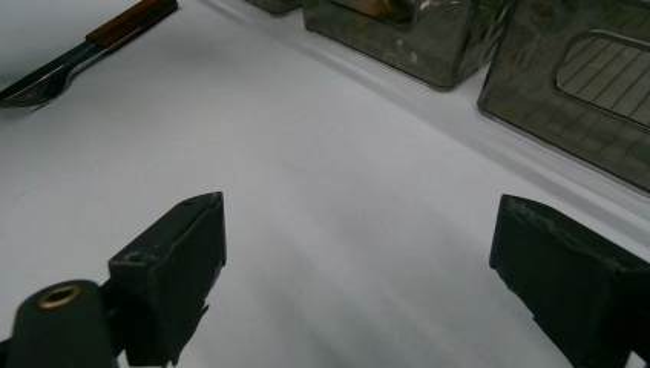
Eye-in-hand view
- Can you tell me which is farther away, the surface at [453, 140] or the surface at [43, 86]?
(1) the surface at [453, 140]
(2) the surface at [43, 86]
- 2
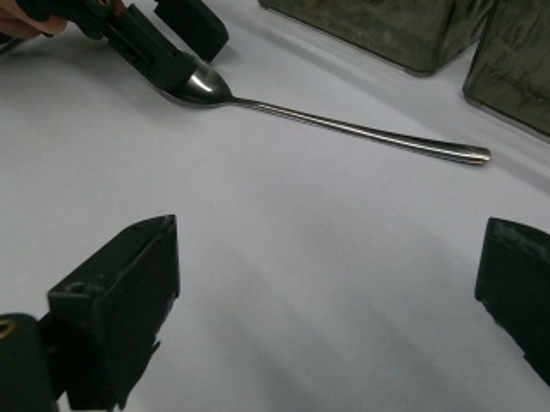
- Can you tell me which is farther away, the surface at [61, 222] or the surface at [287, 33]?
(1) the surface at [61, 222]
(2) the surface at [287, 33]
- 2
